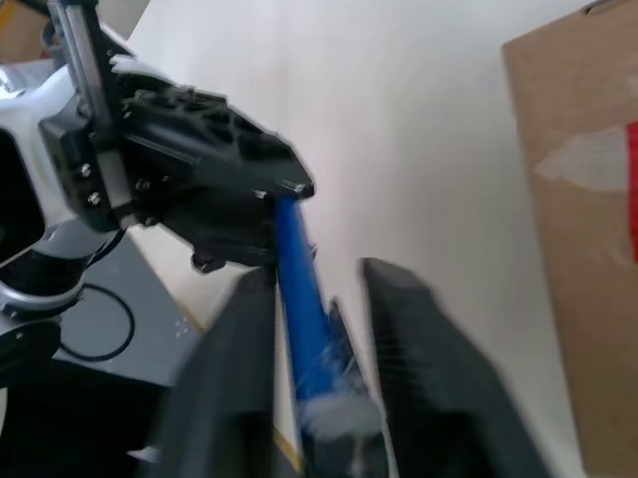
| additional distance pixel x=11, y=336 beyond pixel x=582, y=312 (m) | 0.142 |
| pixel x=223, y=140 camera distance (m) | 0.114 |
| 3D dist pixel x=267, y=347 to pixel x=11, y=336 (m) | 0.273 |
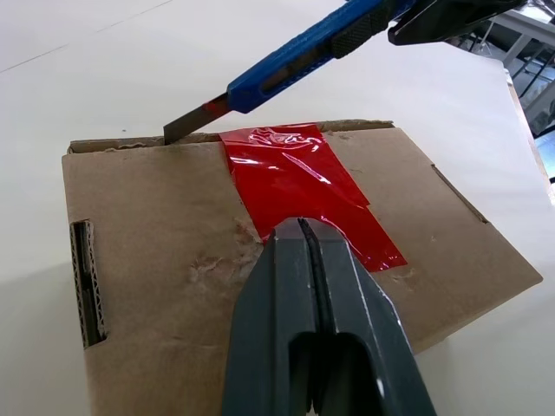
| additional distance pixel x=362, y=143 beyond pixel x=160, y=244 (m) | 0.063 |
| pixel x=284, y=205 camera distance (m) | 0.125 |
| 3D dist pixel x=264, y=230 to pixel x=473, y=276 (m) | 0.079 |
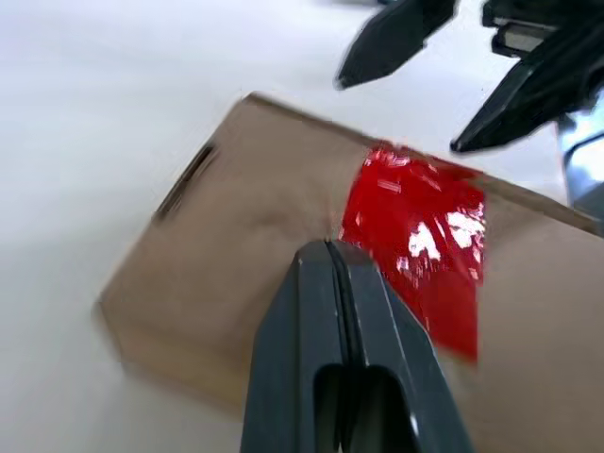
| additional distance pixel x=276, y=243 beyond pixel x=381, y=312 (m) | 0.042 |
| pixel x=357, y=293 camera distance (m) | 0.067 |
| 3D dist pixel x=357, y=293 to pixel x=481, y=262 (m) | 0.064 |
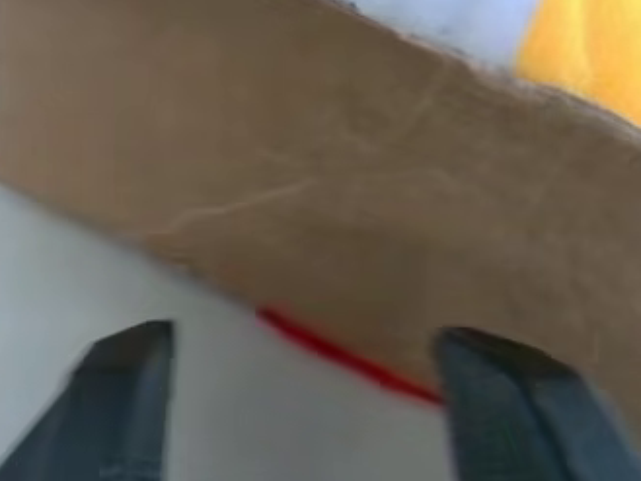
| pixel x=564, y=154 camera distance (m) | 0.096 |
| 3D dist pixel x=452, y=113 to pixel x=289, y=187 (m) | 0.022 |
